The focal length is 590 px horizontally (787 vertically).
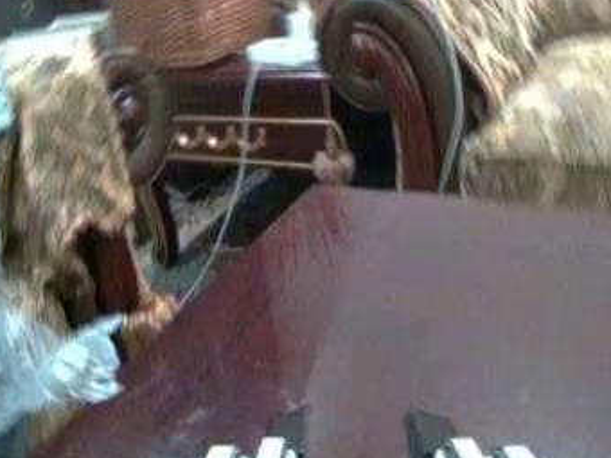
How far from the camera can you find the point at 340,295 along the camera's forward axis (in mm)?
593

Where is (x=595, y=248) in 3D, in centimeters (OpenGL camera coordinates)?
(29.1, -1.4, -57.3)

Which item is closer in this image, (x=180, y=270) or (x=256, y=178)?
(x=256, y=178)

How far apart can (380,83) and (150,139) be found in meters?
0.458

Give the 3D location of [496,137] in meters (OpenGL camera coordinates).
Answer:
(0.351, 0.127, -1.058)

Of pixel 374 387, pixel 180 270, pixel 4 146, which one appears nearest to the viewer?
pixel 374 387

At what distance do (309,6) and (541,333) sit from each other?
1.078m

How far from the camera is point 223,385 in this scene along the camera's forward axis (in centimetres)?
51.5

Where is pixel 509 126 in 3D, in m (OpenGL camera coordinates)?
(0.374, 0.141, -1.057)

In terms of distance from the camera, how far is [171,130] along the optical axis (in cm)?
112.8

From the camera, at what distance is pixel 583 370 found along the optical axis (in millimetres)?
441

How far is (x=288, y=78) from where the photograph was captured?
54.73 inches

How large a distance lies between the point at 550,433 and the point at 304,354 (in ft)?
0.709

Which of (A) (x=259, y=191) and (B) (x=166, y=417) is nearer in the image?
(B) (x=166, y=417)

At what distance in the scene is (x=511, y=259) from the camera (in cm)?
58.6

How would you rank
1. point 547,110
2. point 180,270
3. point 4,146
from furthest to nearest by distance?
point 180,270, point 547,110, point 4,146

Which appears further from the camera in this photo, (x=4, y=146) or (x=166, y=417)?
(x=4, y=146)

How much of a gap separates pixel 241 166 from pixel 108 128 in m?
0.574

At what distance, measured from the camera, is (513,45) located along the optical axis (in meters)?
1.315

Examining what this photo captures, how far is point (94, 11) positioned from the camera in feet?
7.487

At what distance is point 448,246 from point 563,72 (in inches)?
28.64

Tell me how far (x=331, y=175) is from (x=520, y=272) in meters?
0.772

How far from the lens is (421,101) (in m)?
1.146
